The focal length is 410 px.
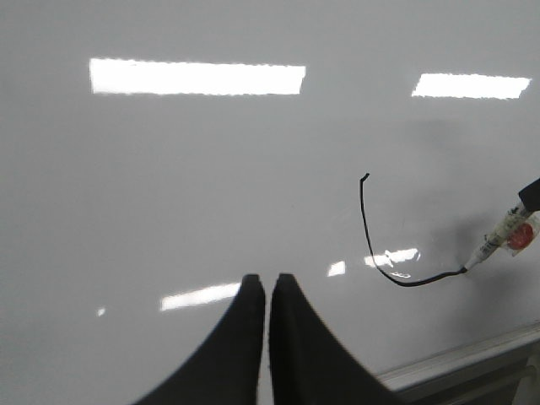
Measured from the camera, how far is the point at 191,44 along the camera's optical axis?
37.3 centimetres

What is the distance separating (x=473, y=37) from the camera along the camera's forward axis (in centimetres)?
55.5

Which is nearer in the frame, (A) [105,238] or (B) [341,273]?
(A) [105,238]

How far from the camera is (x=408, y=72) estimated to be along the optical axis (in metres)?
0.487

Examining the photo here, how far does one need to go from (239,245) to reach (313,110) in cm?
15.9

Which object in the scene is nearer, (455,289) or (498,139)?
(455,289)

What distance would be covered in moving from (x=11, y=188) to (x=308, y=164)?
0.239 m

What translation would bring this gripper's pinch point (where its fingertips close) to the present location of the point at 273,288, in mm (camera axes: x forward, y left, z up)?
(-15, -1, 8)

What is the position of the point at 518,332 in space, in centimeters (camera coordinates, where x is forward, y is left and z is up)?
(45.4, -26.8, -15.8)

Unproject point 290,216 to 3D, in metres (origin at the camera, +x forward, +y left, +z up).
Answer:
(0.371, -0.018, -0.027)

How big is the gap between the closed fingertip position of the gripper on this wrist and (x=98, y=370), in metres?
0.217

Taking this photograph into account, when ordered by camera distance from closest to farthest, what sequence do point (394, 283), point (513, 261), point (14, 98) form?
point (14, 98) → point (394, 283) → point (513, 261)

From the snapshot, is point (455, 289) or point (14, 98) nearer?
point (14, 98)

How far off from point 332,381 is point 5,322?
0.269 m

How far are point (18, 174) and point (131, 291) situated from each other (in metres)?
0.111

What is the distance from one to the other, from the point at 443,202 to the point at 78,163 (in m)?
0.365

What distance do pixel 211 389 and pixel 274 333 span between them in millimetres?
34

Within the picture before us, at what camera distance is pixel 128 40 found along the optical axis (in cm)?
34.8

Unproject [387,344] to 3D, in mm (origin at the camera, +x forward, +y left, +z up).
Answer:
(379, -106, -144)

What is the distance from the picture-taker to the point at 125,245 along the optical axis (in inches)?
12.01

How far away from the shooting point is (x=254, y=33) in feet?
1.332

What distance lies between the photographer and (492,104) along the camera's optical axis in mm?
539

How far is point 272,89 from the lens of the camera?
1.306ft

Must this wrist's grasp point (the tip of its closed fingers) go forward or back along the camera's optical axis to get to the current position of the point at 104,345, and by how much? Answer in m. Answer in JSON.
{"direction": "forward", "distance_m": 0.167}

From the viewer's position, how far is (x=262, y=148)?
377 mm

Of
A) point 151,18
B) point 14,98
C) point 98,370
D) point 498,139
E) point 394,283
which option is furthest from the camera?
point 498,139

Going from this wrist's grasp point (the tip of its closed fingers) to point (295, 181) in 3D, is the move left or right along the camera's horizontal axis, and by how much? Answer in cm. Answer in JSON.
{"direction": "right", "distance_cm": 2.4}
